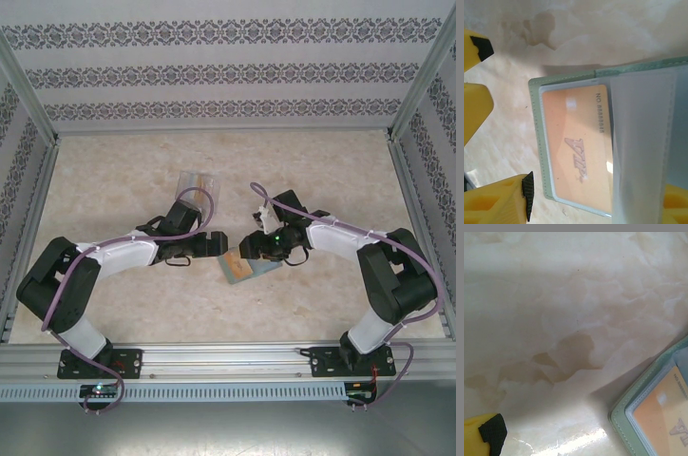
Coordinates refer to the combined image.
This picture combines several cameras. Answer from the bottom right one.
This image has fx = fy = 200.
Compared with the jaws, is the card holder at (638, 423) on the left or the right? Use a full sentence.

Relative to the gripper, the card holder at (638, 423) is on the right.

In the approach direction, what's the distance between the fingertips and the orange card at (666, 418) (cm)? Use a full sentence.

The along-axis distance from the fingertips to the orange card at (666, 418) works out to 4.0 centimetres.

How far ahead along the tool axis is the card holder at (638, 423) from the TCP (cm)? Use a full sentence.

The gripper's remaining advance to be level with the card holder at (638, 423) is 2.9 centimetres.

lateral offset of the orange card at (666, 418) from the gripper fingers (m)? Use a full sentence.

Lining my fingers up with the orange card at (666, 418) takes a sideways move of 0.050 metres to the right.

